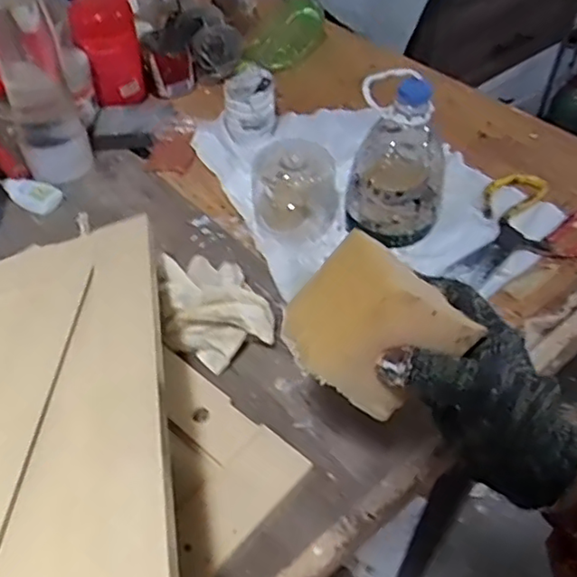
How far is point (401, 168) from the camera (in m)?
0.587
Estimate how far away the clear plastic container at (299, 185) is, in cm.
66.8
